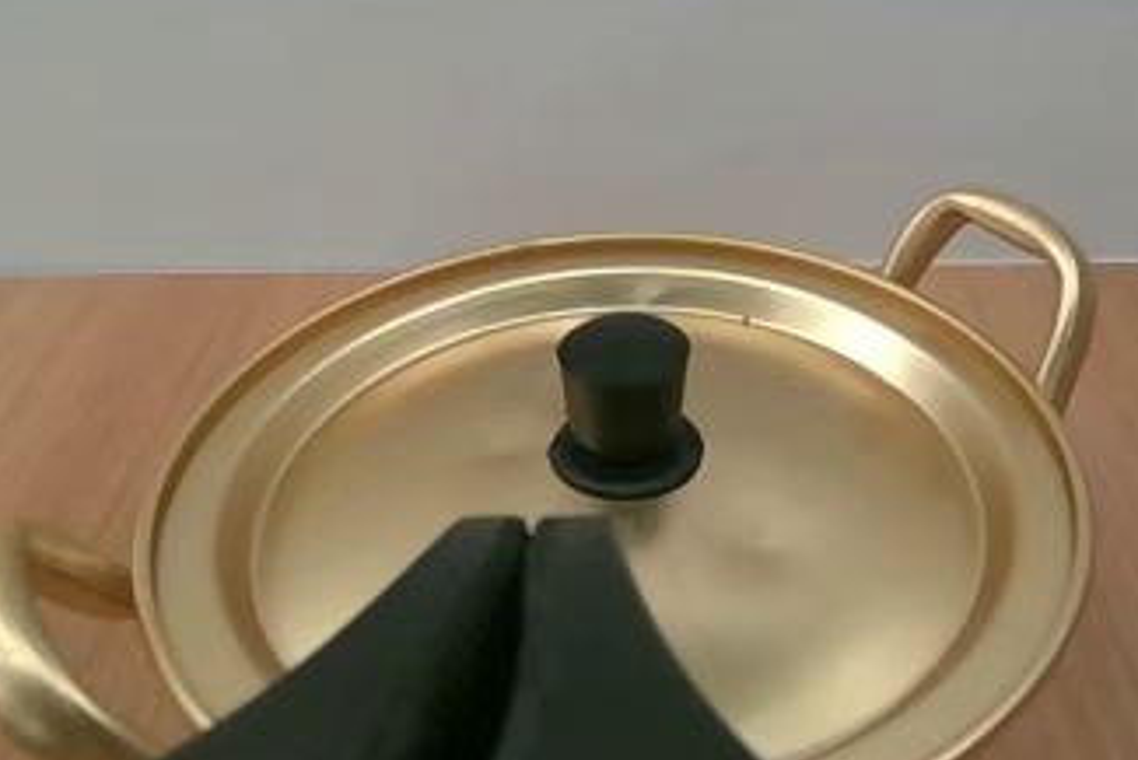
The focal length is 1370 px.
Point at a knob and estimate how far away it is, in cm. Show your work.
Position in the image: (625, 443)
Endpoints: (626, 313), (626, 499)
Size in the image = 499 - 313 = 186 px
Actual size: about 3.2 cm
Distance from the camera = focal length * actual size / size in the image = 1370 * 3.2 / 186 = 23.6 cm
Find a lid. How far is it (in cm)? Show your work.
Position in the image: (842, 492)
Endpoints: (155, 506), (1083, 506)
Size in the image = 1083 - 155 = 928 px
Actual size: about 16.1 cm
Distance from the camera = focal length * actual size / size in the image = 1370 * 16.1 / 928 = 23.8 cm
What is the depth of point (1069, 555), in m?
0.223
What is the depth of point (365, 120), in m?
0.416
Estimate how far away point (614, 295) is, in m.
0.304
